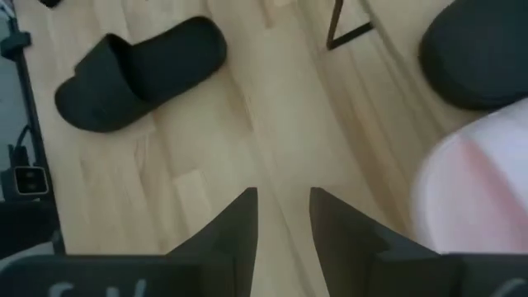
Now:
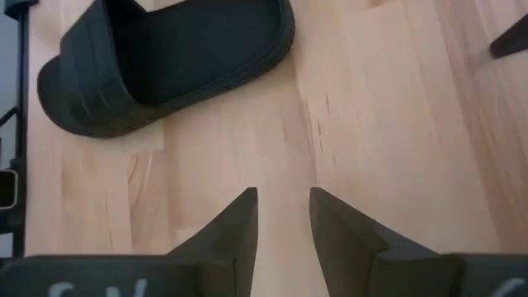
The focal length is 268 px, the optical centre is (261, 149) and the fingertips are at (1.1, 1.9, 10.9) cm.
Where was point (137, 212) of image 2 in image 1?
[144, 176]
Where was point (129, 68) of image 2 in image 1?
[128, 79]
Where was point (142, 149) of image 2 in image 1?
[140, 134]
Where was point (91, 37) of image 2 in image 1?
[101, 62]
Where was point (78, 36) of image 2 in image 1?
[91, 62]
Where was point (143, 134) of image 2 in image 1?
[139, 124]
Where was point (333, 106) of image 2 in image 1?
[256, 88]
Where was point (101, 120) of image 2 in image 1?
[113, 116]
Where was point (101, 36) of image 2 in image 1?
[110, 61]
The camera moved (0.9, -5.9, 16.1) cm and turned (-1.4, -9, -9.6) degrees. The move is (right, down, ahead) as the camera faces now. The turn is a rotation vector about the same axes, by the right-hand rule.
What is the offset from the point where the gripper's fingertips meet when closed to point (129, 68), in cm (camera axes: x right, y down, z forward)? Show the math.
Same point in image 1: (128, 79)
Lens distortion: small
Corrected for the turn = (128, 79) rotated by (1.4, 9, 9.6) degrees = (189, 60)
Shift in x = 189 - 129 = 60 px
Pixels from centre = 189 - 261 = -72 px
Depth = (focal length × move right - pixels from centre × move ahead) / shift = (268 × 0.9 - (-72) × 16.1) / 60 = (241.2 - (-1159.2)) / 60 = 1400.4 / 60 = 23.3 cm
Right of the camera ≈ -11.6 cm
Down from the camera ≈ -7.2 cm
From the fingertips = (right, down, depth) - fingertips = (-11.6, -7.2, 23.3) - (1.1, 1.9, 10.9) = (-12.7, -9.1, 12.4) cm
Would closing now pinch that exact spot? no
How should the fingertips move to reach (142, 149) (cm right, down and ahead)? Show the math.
Same point in image 1: (140, 134)
Lens distortion: small
Corrected for the turn = (140, 134) rotated by (1.4, 9, 9.6) degrees = (192, 113)
Shift in x = 192 - 142 = 50 px
Pixels from centre = 192 - 261 = -69 px
Depth = (focal length × move right - pixels from centre × move ahead) / shift = (268 × 0.9 - (-69) × 16.1) / 50 = (241.2 - (-1110.9)) / 50 = 1352.1 / 50 = 27.0 cm
Right of the camera = (x - centre x) × depth / focal length = (142 - 261) × 27.0 / 268 = -12.0 cm
Down from the camera = (y - centre y) × depth / focal length = (149 - 149) × 27.0 / 268 = 0.0 cm
From the fingertips = (right, down, depth) - fingertips = (-12.0, 0.0, 27.0) - (1.1, 1.9, 10.9) = (-13.1, -1.9, 16.1) cm
Would closing now pinch that exact spot? no
